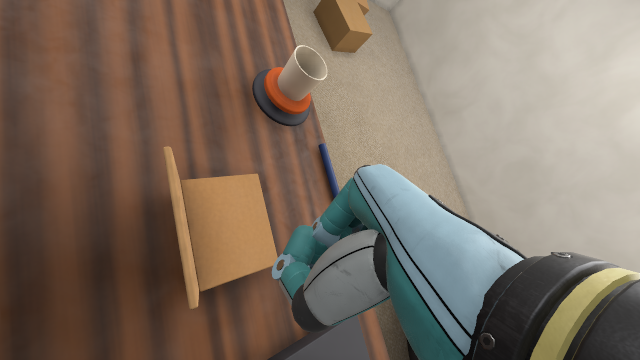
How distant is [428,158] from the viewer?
2.339 meters

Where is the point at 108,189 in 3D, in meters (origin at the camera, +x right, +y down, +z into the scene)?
(-0.246, 0.011, 0.284)

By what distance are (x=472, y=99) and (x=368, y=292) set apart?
278.0cm

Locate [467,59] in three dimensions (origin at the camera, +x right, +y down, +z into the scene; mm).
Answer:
(1408, -1150, 2329)

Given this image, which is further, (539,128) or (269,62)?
(539,128)

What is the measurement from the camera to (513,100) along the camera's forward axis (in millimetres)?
2093

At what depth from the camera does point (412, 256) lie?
79 mm

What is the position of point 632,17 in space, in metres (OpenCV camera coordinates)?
(2.029, -1.055, 1.584)

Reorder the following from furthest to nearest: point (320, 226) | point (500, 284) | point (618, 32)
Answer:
point (618, 32), point (320, 226), point (500, 284)

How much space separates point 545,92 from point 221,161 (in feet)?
8.456

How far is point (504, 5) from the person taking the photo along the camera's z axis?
2078 millimetres

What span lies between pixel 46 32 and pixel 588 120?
2.733 m

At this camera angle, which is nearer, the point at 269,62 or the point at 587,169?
the point at 269,62

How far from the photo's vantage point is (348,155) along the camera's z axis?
1.676 metres

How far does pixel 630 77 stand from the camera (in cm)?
161.3

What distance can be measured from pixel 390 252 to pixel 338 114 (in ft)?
5.711

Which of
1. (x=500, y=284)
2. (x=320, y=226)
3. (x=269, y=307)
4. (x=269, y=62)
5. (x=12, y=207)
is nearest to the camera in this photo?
(x=500, y=284)

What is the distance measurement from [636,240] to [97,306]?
109.50 inches

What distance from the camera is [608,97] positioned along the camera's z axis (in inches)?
66.64

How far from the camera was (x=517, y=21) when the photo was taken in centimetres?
202.3

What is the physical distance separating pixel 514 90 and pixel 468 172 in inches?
31.09

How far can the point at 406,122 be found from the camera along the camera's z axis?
2.307 metres

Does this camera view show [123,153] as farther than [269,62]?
No
